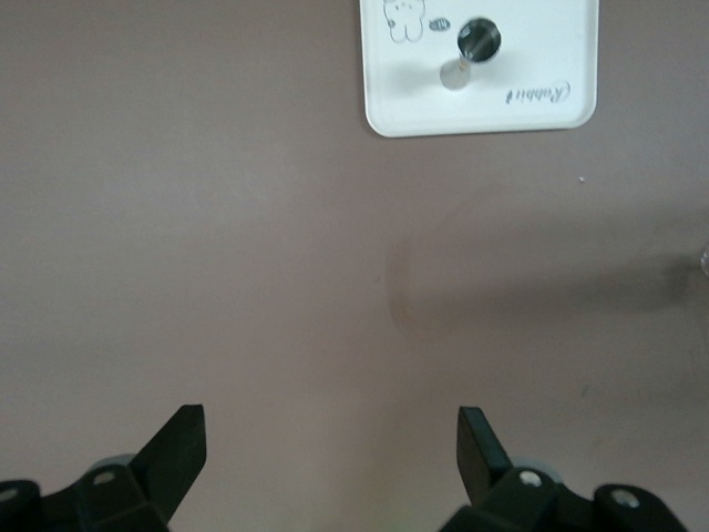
1. Depth reading at the tray at <532, 110>? Report lengths in centimetres. Reply in plain English.
The depth of the tray at <532, 110> is 57.7cm.
2. What's the z-distance of the spot at pixel <193, 92> from the camera? Report lengths in centimetres. Reply in plain English.
From the lens, the spot at pixel <193, 92> is about 56.7cm away.
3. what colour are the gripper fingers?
black
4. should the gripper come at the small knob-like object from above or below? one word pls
above
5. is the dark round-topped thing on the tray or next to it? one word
on
